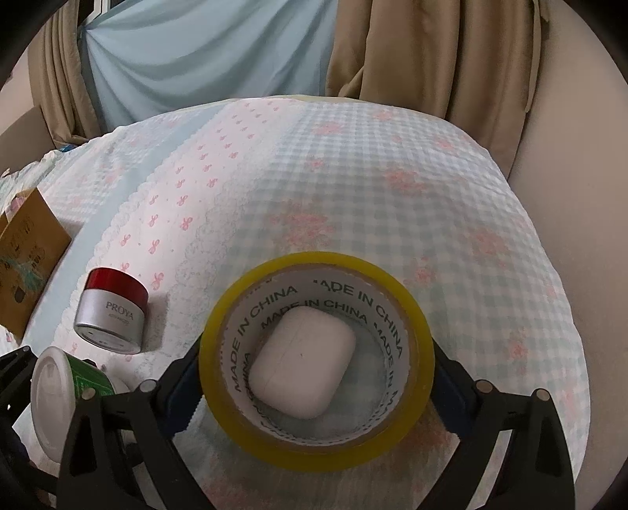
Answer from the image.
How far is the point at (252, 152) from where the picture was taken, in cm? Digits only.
26.6
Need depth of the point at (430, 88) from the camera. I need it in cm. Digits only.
39.8
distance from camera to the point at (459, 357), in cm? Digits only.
11.7
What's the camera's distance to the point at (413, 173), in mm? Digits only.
231
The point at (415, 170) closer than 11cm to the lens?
no
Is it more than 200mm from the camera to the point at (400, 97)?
yes
